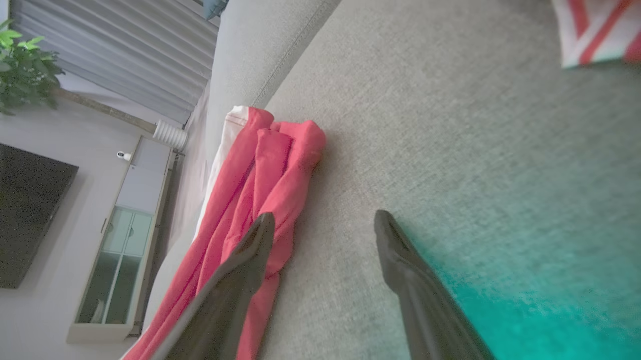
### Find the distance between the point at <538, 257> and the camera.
The point at <538, 257> lies at roughly 6.7 cm from the camera.

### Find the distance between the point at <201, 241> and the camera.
The point at <201, 241> lies at roughly 17.9 cm from the camera.

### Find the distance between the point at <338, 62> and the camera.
The point at <338, 62> lies at roughly 17.7 cm from the camera.

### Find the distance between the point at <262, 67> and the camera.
The point at <262, 67> lies at roughly 45.0 cm from the camera.

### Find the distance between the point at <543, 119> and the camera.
The point at <543, 119> lies at roughly 7.4 cm from the camera.

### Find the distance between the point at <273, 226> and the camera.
The point at <273, 226> lies at roughly 10.1 cm from the camera.

